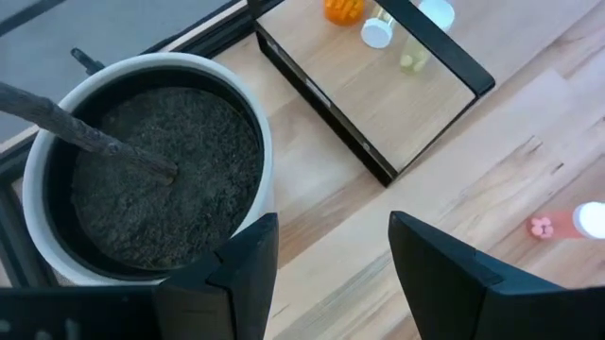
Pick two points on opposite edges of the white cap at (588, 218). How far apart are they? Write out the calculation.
Actual span: about 2.5 cm
Endpoints: (588, 203), (588, 237)
Span in pixels = 237 - 203 = 34 px
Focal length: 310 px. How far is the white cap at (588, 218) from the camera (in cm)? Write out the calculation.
Distance = focal length * actual span / span in pixels = 310 * 2.5 / 34 = 22.8 cm
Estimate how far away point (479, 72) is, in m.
0.187
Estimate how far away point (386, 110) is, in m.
0.266
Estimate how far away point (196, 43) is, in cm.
32.3
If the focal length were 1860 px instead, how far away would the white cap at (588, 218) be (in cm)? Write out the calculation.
Distance = focal length * actual span / span in pixels = 1860 * 2.5 / 34 = 136.8 cm
